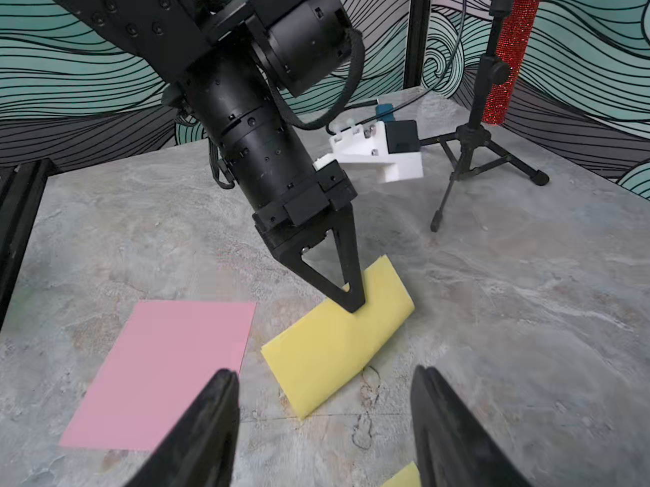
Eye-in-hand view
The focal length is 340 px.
For alignment with the pink paper at (x=180, y=339), would you move the gripper left or right? Answer: Left.
Straight-line distance, gripper fingertips to the yellow paper at (x=323, y=350)? (in centimetres) A rough figure will do. Answer: Roughly 17 cm.
How far off is the pink paper at (x=180, y=339) from whoever took this picture? (in centimetres) A rough figure will do. Answer: Roughly 31 cm.
